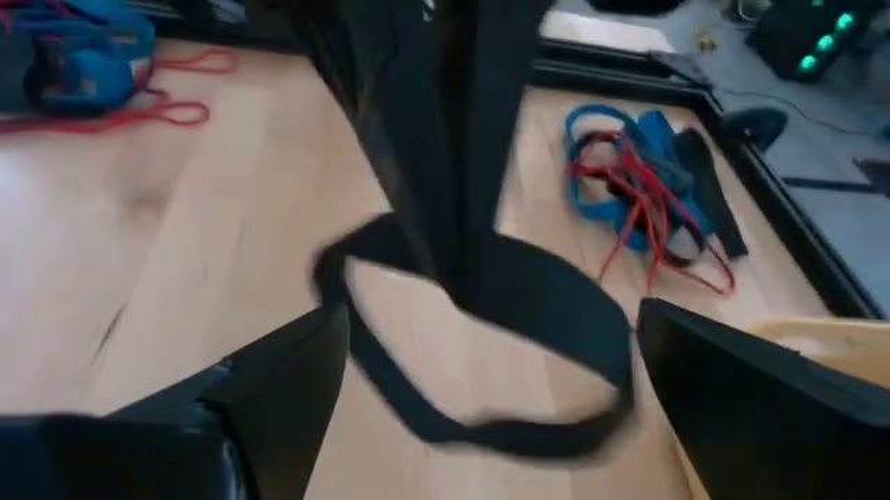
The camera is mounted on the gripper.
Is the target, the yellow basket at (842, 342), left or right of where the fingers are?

right

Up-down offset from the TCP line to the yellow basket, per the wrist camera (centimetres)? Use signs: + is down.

7

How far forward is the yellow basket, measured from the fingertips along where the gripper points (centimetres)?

11

